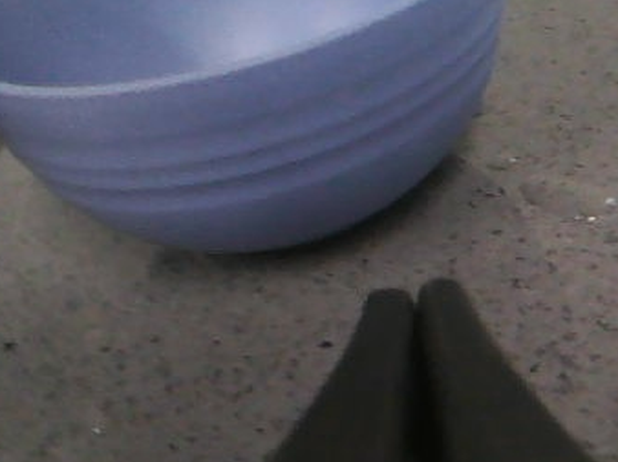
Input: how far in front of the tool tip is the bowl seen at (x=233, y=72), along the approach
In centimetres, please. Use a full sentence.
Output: The remaining forward travel before the fingers are even with the bowl seen at (x=233, y=72) is 7.5 centimetres.
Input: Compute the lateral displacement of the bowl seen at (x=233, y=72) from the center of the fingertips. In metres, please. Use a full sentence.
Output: The sideways correction needed to align the end effector with the bowl seen at (x=233, y=72) is 0.038 metres left.
